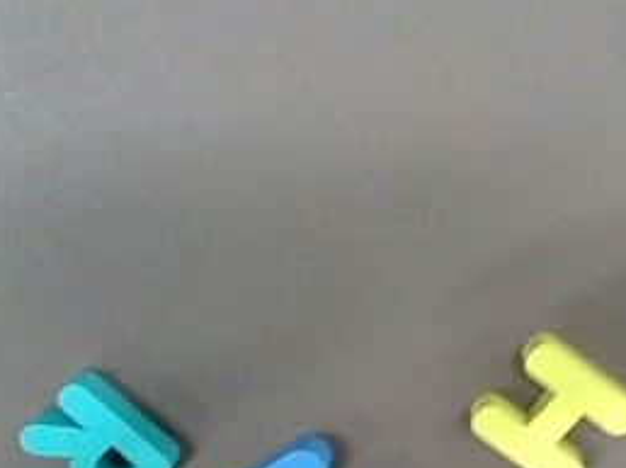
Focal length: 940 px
nearer the camera, the spot at pixel [207, 452] or the spot at pixel [602, 25] = spot at pixel [602, 25]
the spot at pixel [59, 442] z-depth (centimetres) = 24.1
depth reading for the spot at pixel [573, 229] (centimetres) = 21.1
camera depth of the spot at pixel [246, 420] (centimetres) = 24.0
the spot at pixel [207, 452] to the spot at pixel [59, 442] straight line (centimetres) = 3.7
the spot at pixel [336, 146] depth value (centimetres) = 21.6
lens-to-spot at pixel [554, 224] distance (centimetres) = 21.2
